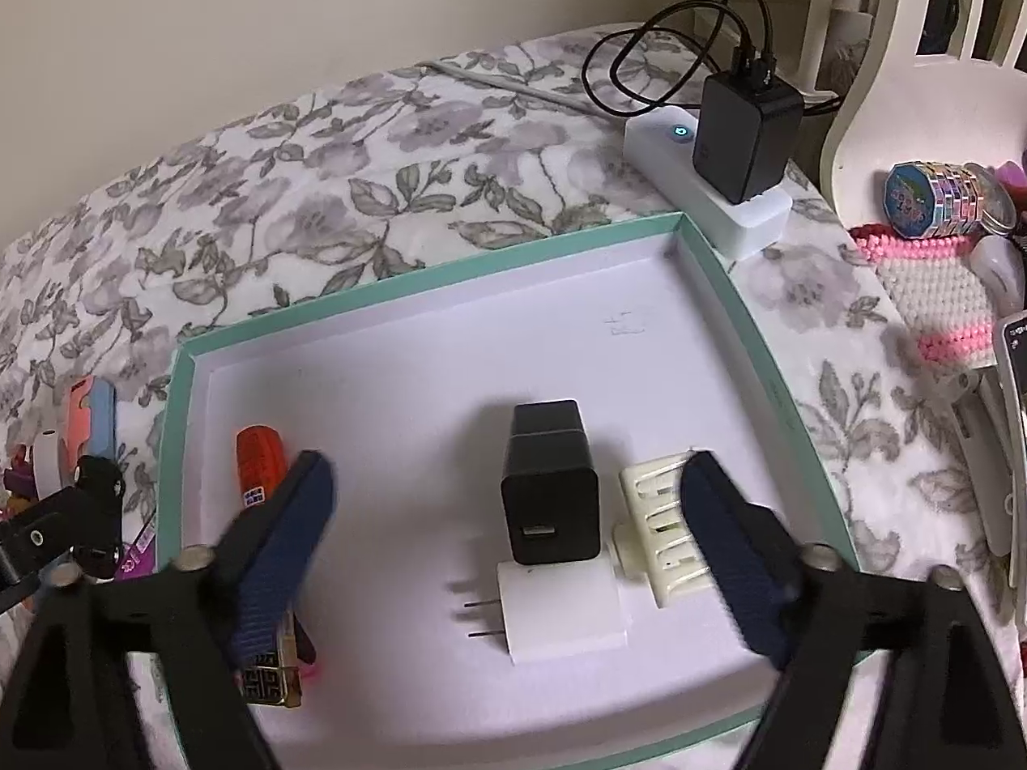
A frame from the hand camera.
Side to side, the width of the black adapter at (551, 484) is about 3 centimetres.
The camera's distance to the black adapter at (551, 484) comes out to 15 centimetres.
